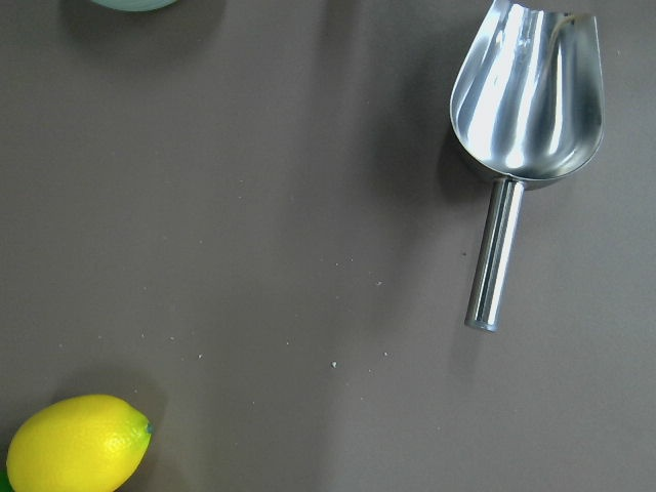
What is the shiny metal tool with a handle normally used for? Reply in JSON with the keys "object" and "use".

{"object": "metal scoop", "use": "scooping up loose things such as ice, flour or grains"}

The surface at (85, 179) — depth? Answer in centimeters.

Around 36.2 centimeters.

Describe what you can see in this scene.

A shiny metal scoop and a yellow lemon lie on a dull grey-brown surface dotted with a few small crumbs. Part of a pale green object shows at the top edge, and a bit of something green peeks in at the bottom left corner.

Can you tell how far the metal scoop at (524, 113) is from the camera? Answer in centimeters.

Around 32.0 centimeters.

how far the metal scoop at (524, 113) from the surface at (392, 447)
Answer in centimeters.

Around 24.6 centimeters.

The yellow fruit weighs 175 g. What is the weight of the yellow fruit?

The yellow fruit weighs 175 g.

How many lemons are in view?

There is one lemon.

